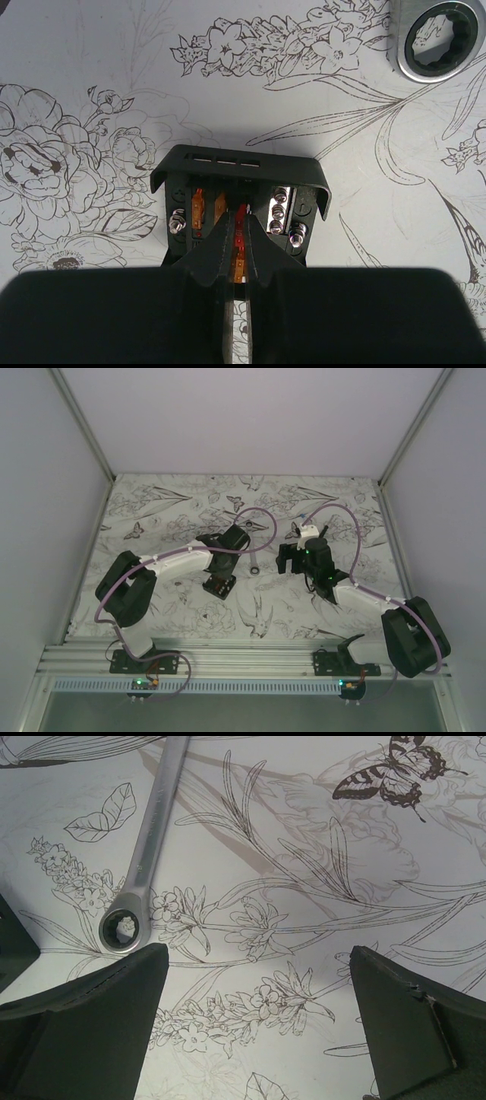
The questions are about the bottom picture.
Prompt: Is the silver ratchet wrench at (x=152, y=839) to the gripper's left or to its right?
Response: left

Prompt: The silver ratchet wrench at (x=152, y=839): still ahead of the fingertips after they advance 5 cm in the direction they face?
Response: yep

